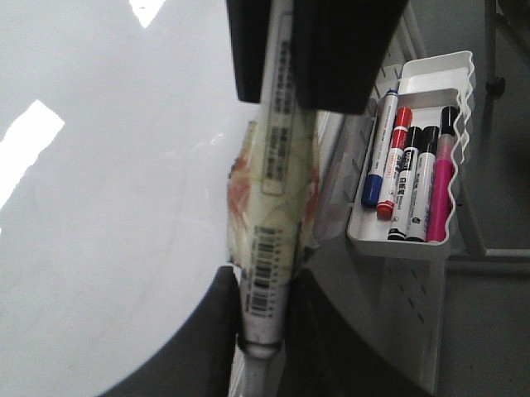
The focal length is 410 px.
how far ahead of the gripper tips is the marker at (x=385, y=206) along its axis Around 26.4 cm
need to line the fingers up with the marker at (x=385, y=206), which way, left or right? Right
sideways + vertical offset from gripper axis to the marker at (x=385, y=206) Right 12.0 cm, then down 8.9 cm
